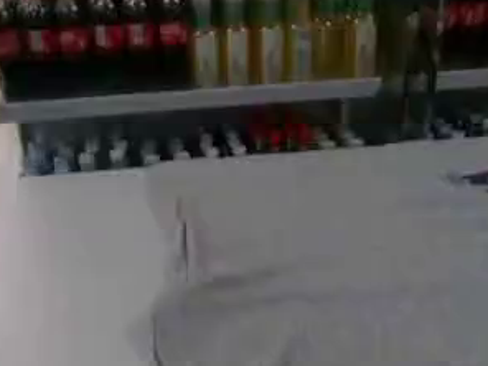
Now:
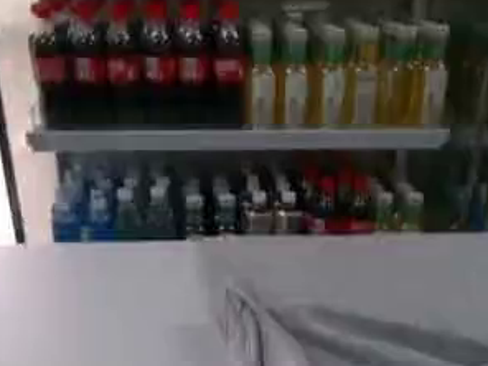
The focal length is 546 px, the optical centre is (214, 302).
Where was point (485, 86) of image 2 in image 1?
[411, 35]
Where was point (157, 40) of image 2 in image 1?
[103, 9]
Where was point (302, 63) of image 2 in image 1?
[241, 23]
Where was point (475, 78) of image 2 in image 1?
[401, 28]
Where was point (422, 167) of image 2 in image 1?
[363, 117]
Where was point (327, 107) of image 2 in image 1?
[267, 65]
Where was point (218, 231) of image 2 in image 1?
hidden
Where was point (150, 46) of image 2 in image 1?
[98, 16]
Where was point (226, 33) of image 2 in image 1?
out of view
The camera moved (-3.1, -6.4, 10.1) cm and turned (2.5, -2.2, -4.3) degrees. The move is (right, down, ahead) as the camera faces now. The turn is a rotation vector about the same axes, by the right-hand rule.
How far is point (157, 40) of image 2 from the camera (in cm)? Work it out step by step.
Match in image 1: (103, 9)
Lens distortion: small
With the camera's turn undone = (103, 9) rotated by (-2.5, 2.2, 4.3) degrees = (148, 34)
Disparity in x = 148 - 157 = -9 px, too small to triangulate
Depth by eye ≈ 107.3 cm
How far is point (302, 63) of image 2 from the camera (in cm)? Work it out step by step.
Match in image 1: (241, 23)
Lens distortion: small
With the camera's turn undone = (241, 23) rotated by (-2.5, 2.2, 4.3) degrees = (281, 55)
Disparity in x = 281 - 302 = -21 px
Pixels from centre = 281 - 214 = 67 px
Depth = (focal length · move right - pixels from centre · move ahead) / disparity = (546 · (-3.1) - 67 · 10.1) / (-21) = (-1692.6 - 676.7) / (-21) = -2369.3 / (-21) = 112.8 cm
